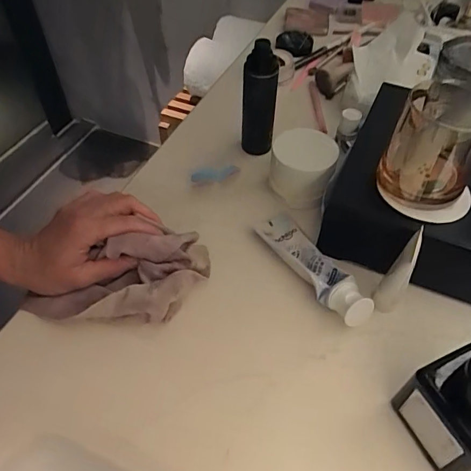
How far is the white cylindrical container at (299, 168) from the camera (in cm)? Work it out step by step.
Opposite edges: (302, 128), (302, 208)
True span ≈ 8.9 cm
Span in pixels = 208 - 128 = 80 px
Focal length ≈ 420 px
Depth = focal length × true span / span in pixels = 420 × 8.9 / 80 = 46.7 cm
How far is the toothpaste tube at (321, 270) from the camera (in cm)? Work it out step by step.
Opposite edges: (262, 221), (367, 320)
True span ≈ 13.8 cm
Span in pixels = √((367 - 262)² + (320 - 221)²) = 144 px
Depth = focal length × true span / span in pixels = 420 × 13.8 / 144 = 40.2 cm
